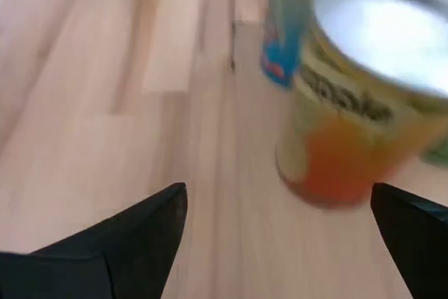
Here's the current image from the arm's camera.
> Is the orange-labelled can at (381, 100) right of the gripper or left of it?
right
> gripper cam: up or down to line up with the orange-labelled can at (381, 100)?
up
